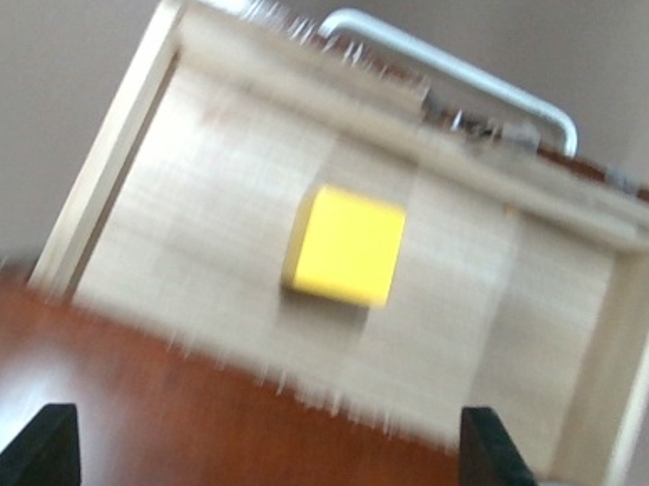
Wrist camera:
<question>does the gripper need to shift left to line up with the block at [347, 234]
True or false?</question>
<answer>False.</answer>
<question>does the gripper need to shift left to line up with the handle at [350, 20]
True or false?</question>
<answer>False.</answer>
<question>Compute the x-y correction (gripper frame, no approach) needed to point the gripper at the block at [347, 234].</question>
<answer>Right: 3.0cm, up: 2.6cm.</answer>
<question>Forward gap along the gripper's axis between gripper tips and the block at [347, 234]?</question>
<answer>About 18.1cm.</answer>
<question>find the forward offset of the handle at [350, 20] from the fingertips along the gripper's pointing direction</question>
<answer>About 36.0cm.</answer>
